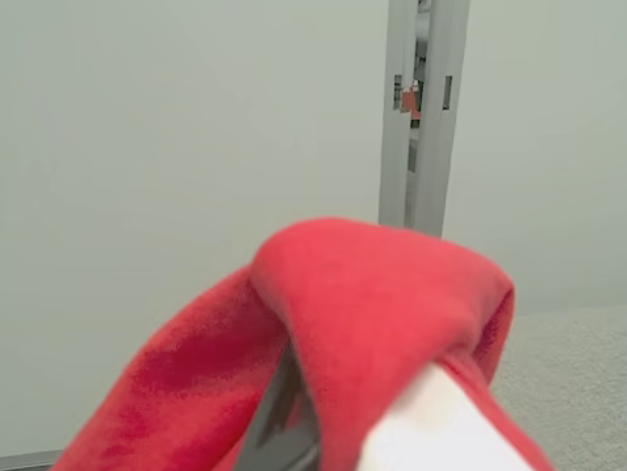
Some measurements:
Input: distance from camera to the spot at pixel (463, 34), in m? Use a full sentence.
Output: The distance from the camera to the spot at pixel (463, 34) is 0.682 meters.
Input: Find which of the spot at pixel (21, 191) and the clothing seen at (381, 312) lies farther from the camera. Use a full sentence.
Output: Between the spot at pixel (21, 191) and the clothing seen at (381, 312), the object deeper in the scene is the spot at pixel (21, 191).
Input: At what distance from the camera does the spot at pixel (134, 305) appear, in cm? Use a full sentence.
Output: The spot at pixel (134, 305) lies at roughly 70.9 centimeters from the camera.
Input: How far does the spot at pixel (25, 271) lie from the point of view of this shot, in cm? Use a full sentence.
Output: Measured from the camera, the spot at pixel (25, 271) is 67.1 centimeters away.
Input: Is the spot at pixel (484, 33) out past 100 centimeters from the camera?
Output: No.
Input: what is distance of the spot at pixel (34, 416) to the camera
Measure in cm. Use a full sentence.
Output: The camera is separated from the spot at pixel (34, 416) by 73.2 centimeters.
